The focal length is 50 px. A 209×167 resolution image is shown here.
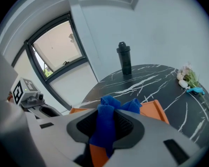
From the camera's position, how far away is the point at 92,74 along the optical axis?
0.986 meters

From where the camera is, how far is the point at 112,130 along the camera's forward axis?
0.085 meters

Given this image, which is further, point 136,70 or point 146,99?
point 136,70

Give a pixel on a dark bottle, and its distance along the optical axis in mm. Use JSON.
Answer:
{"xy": [124, 59], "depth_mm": 314}

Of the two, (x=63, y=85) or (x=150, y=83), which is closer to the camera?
(x=150, y=83)

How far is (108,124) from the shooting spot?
0.086 meters

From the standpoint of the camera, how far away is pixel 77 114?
0.074 m

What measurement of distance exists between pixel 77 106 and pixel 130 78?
124.4cm

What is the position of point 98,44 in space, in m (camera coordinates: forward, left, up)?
(0.531, 0.068, 0.442)

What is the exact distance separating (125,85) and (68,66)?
0.893 m

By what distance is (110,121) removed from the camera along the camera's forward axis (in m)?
0.089

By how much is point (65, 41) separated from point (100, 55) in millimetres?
789

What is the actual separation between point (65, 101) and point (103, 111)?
127.3 cm

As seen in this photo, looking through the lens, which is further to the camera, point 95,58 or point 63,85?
point 63,85

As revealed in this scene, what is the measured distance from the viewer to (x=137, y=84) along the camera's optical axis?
25.8 centimetres

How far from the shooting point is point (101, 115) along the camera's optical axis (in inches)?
3.57

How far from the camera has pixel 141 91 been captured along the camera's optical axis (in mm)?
210

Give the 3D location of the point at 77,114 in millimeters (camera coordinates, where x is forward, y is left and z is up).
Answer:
(74, 44, -50)
